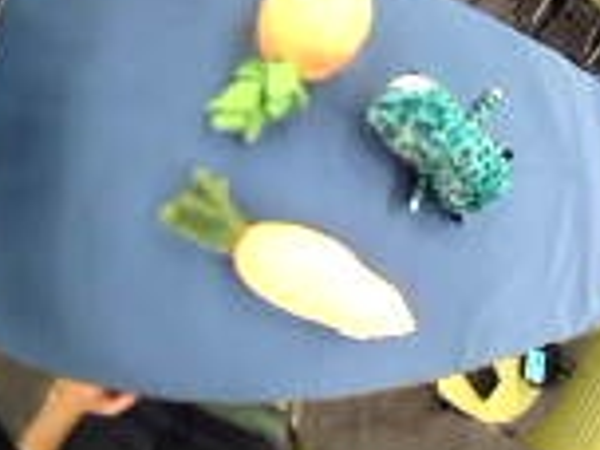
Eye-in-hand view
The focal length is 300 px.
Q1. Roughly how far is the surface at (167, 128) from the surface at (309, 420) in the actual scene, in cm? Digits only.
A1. 129.6

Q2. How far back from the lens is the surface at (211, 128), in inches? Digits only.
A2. 9.4

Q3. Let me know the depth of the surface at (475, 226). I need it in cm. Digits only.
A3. 28.4

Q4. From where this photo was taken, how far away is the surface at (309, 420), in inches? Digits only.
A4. 45.6

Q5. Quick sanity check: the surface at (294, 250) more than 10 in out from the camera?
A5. No.

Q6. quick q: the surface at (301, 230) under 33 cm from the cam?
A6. Yes.

